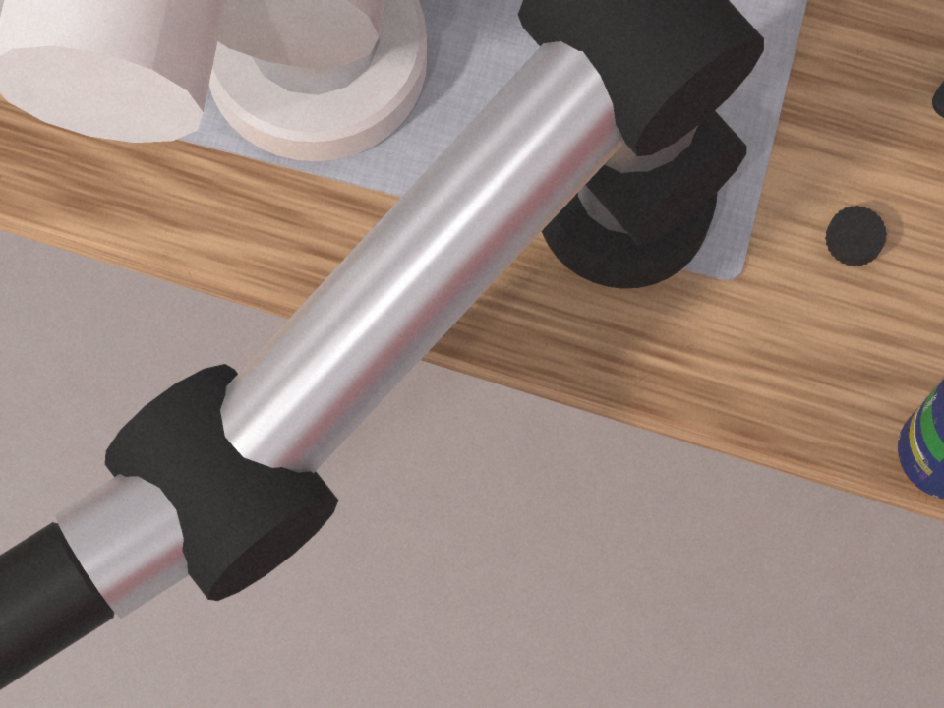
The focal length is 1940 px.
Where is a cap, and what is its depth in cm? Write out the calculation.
Position in the image: (855, 236)
Edge pixels: (840, 261), (871, 210)
Span in pixels = √((871 − 840)² + (261 − 210)²) = 60 px
Actual span ≈ 3.4 cm
Depth = focal length × actual span ÷ span in pixels = 1940 × 3.4 ÷ 60 = 109.9 cm
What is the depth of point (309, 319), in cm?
84.9
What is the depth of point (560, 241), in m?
1.033
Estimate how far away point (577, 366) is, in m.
1.048
